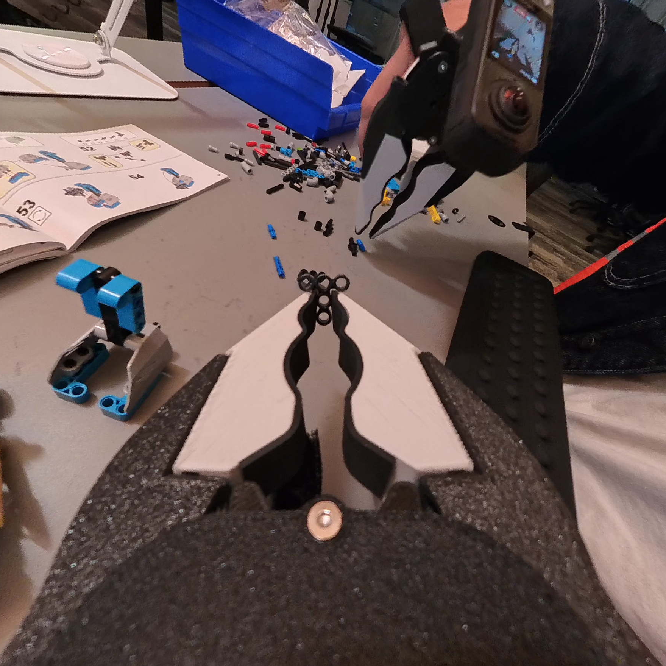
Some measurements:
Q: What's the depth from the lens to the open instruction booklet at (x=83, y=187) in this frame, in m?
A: It's about 0.229 m away.
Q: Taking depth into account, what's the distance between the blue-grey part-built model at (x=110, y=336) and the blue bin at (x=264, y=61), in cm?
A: I get 48.9 cm.
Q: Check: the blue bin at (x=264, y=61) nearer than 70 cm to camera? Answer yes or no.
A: yes
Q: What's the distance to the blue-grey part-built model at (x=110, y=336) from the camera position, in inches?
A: Close to 5.8 in.
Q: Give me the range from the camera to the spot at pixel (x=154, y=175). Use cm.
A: 28.4 cm or so.
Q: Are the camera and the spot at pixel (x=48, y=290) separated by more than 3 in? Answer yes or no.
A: yes
